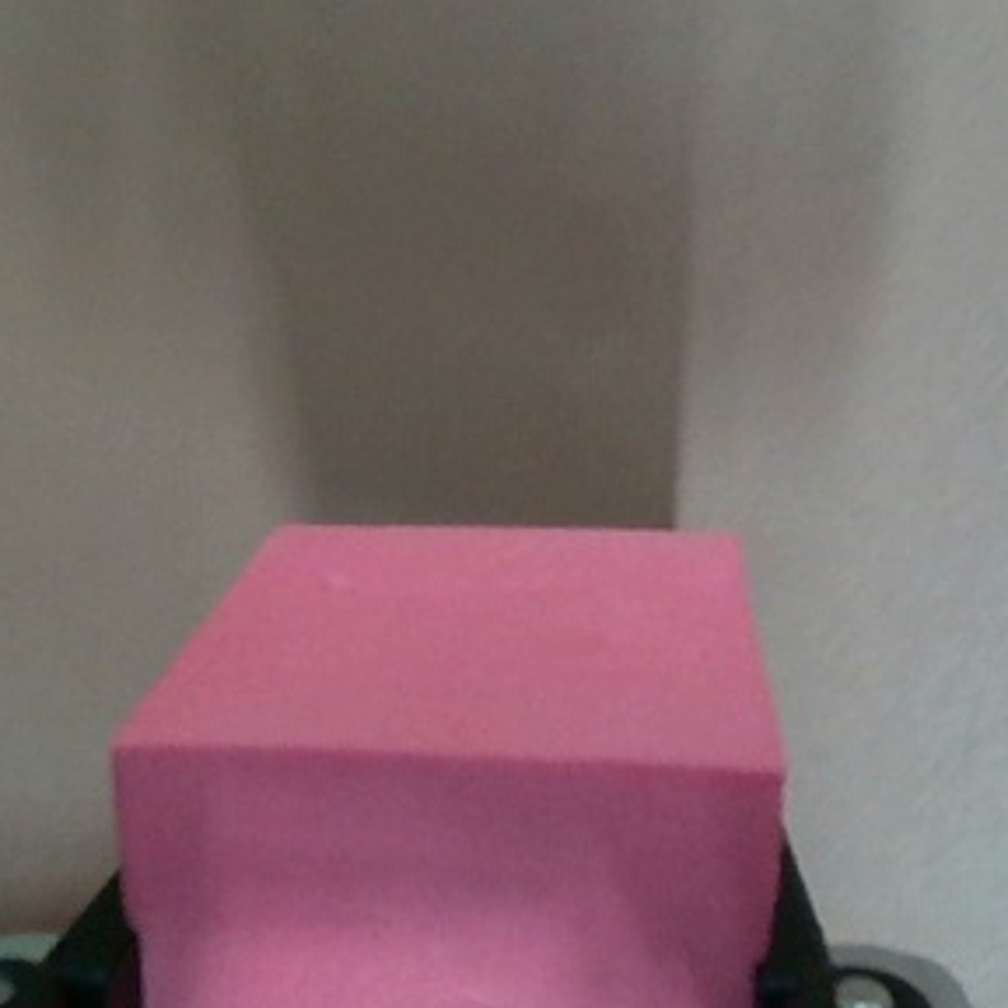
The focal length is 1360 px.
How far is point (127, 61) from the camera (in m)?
0.220
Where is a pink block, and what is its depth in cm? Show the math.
Pixel: (449, 785)
Edges: (127, 876), (775, 876)
Apparent size = 775 − 127 = 648 px
Physical size ≈ 5.8 cm
Distance = focal length × physical size / apparent size = 1360 × 5.8 / 648 = 12.2 cm
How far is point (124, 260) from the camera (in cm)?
22.7
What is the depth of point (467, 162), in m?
0.213
